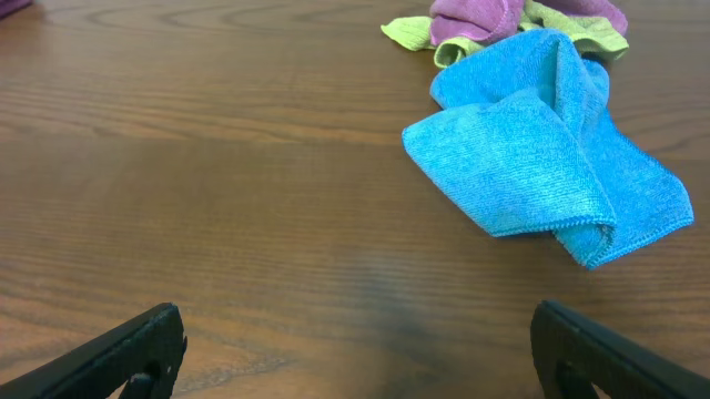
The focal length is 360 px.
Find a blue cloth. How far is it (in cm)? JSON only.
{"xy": [524, 151], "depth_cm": 23.3}
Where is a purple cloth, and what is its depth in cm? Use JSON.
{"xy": [479, 20], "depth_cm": 31.4}
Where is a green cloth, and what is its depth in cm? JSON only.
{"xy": [590, 31], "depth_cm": 35.3}
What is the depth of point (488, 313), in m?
0.219
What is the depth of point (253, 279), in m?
0.239
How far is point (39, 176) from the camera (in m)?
0.309
